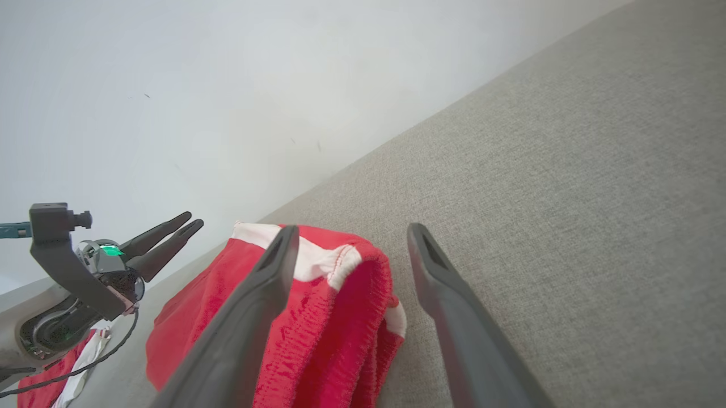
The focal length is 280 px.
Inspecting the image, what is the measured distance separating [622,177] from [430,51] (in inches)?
14.66

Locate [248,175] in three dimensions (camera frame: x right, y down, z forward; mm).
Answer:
(-241, -105, 571)

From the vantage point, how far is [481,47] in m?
0.413

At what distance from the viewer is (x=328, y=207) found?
307mm

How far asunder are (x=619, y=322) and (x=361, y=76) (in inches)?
17.96

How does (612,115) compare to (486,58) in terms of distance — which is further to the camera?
(486,58)

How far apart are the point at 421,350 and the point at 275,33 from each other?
479 millimetres

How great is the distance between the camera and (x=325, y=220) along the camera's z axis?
0.931 ft

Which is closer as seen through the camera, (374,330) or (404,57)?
(374,330)

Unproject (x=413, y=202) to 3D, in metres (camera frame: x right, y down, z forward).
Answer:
(0.039, -0.019, 0.221)

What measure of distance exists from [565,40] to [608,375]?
346 millimetres

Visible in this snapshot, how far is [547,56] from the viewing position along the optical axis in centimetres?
27.2

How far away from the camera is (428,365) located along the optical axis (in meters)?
0.136

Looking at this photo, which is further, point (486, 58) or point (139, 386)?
point (486, 58)

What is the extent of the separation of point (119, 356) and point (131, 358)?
0.059m

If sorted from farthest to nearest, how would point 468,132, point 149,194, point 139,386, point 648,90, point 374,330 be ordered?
1. point 149,194
2. point 139,386
3. point 468,132
4. point 648,90
5. point 374,330

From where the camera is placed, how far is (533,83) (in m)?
0.249

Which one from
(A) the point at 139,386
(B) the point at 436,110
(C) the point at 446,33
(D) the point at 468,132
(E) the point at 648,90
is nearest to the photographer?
(E) the point at 648,90

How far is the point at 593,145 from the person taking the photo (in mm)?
163

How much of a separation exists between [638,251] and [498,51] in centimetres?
41.7

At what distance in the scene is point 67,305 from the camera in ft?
0.824

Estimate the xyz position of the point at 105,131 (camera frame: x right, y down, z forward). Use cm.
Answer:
(-50.7, -18.6, 52.0)

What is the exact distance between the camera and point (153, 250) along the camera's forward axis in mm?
302
